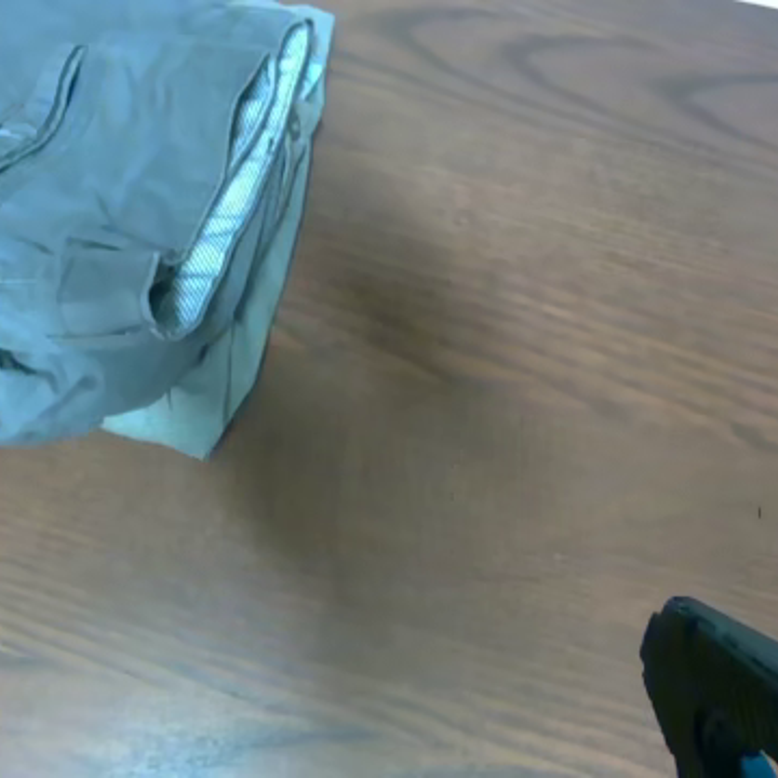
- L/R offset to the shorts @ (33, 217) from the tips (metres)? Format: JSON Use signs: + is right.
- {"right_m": -0.131}
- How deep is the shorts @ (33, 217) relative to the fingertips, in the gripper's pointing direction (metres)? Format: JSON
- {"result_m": 0.252}
